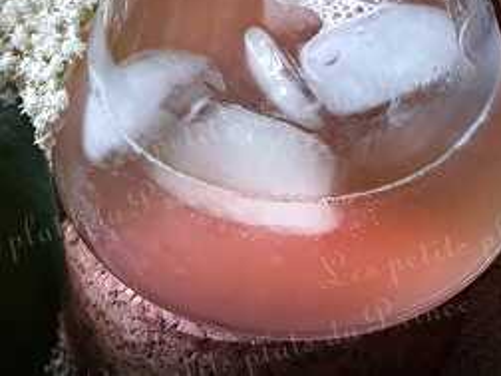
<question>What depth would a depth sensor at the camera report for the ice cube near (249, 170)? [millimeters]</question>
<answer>448 millimetres</answer>
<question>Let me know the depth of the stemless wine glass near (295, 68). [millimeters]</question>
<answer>470 millimetres</answer>
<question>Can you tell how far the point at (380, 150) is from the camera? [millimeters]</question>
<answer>453 millimetres</answer>
